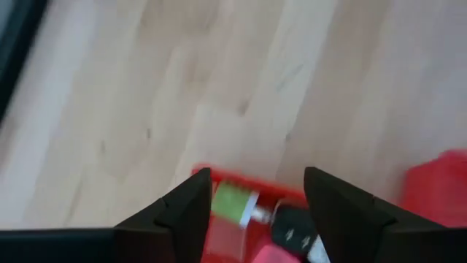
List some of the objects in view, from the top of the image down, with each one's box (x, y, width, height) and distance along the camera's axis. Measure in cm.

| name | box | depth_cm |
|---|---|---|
| red object | [192, 164, 115, 99] | 20.7 |
| green and white block | [211, 182, 48, 47] | 18.6 |
| black plastic object | [271, 204, 46, 52] | 17.3 |

